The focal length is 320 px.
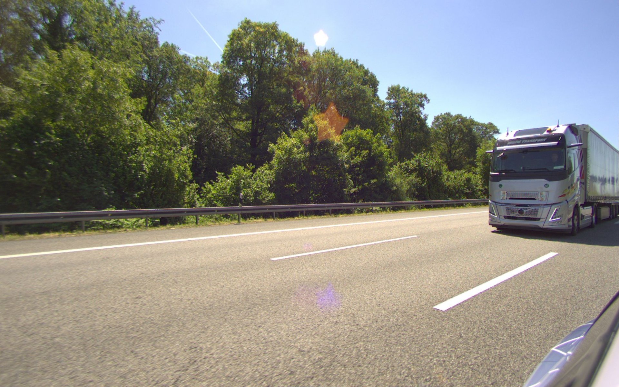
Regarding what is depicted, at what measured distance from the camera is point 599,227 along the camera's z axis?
13.0m

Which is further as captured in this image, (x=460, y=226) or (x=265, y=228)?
(x=460, y=226)

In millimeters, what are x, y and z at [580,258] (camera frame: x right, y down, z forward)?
(5976, 1437, 6950)

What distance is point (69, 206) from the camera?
43.5 feet

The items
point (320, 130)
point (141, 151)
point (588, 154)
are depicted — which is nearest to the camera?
point (588, 154)

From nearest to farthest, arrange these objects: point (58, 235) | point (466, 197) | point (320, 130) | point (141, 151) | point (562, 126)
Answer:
1. point (58, 235)
2. point (562, 126)
3. point (141, 151)
4. point (320, 130)
5. point (466, 197)

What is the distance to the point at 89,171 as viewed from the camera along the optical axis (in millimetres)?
13688

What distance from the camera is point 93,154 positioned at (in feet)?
46.4

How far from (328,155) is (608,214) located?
601 inches

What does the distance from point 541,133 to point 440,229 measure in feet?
15.4

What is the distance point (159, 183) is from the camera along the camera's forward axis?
52.4ft

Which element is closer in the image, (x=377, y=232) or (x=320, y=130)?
(x=377, y=232)

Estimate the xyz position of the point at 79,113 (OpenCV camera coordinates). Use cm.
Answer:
(-998, -323, 1413)

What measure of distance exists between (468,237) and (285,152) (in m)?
13.7

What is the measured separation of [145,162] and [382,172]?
18921mm

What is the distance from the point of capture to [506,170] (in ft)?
38.9

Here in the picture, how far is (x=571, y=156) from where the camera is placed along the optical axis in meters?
10.5

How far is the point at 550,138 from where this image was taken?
1093 centimetres

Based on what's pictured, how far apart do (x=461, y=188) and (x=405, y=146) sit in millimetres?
31441

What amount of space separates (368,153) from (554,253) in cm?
2073

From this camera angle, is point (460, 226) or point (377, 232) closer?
point (377, 232)

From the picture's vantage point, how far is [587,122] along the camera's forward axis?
12.2m

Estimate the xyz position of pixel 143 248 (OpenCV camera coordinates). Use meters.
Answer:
(-3.97, 1.39, 7.87)
